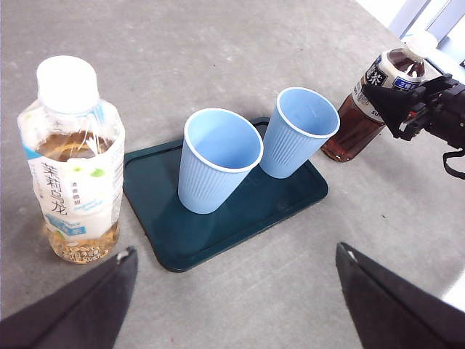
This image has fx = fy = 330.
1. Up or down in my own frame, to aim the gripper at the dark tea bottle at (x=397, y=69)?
Up
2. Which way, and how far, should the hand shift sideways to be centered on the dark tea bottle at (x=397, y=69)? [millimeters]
199 millimeters right
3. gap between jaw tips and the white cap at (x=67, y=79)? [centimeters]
About 14.8 centimeters
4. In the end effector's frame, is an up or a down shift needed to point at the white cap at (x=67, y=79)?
Up
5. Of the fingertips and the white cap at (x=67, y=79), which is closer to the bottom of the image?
The fingertips
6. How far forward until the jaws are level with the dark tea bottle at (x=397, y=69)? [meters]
About 0.331 meters
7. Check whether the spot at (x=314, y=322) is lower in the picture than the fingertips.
Yes
